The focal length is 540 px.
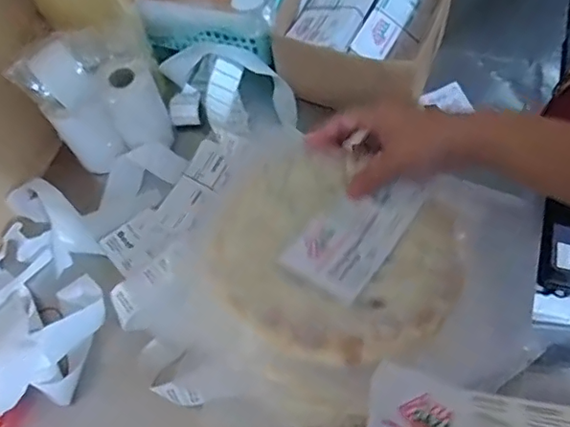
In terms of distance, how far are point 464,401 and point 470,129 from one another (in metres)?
0.203

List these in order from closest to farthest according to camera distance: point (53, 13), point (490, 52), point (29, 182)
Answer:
point (53, 13), point (29, 182), point (490, 52)

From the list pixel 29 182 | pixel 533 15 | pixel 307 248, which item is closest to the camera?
pixel 307 248

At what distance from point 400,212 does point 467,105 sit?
30.9 cm

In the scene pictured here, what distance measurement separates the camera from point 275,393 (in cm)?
49.2

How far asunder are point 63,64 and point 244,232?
0.894 ft

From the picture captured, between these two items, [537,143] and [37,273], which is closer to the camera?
[537,143]

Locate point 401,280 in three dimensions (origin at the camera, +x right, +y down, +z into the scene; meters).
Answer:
(0.087, 0.049, 0.395)

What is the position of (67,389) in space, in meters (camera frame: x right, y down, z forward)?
(-0.217, 0.176, 0.554)

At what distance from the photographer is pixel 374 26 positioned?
642 mm

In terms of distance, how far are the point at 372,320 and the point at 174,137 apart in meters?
0.420

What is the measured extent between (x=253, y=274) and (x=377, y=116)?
0.168m

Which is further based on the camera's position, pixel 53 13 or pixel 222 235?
pixel 53 13

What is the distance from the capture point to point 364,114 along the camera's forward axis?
1.478ft

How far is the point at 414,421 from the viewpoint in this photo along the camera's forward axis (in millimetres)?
322

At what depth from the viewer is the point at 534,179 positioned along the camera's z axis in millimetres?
410

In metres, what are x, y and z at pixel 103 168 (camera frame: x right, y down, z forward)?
(-0.217, -0.053, 0.671)

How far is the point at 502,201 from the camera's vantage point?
0.448 meters

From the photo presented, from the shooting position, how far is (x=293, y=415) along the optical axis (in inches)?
19.08

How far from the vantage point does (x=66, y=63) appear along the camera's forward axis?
0.546 m

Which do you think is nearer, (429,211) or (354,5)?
(429,211)

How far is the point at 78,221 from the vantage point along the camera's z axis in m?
0.627

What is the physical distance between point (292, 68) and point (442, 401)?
44.2 centimetres
